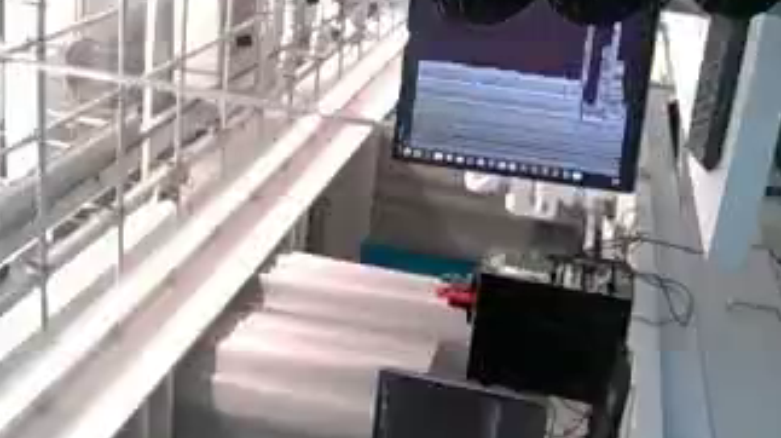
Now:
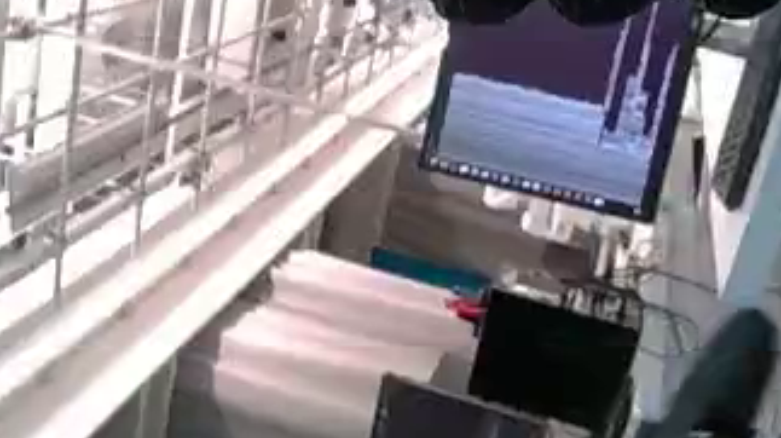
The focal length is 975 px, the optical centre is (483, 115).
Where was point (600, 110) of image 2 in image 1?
[577, 84]
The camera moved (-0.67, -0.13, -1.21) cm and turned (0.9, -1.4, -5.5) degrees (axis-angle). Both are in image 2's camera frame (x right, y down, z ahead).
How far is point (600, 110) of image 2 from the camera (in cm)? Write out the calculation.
Match in image 1: (577, 84)
Lens distortion: small
With the camera's turn undone = (577, 84) rotated by (-0.9, 1.4, 5.5) degrees = (603, 110)
Disparity in x = 603 - 600 = 3 px, too small to triangulate
Estimated depth ~ 107.3 cm
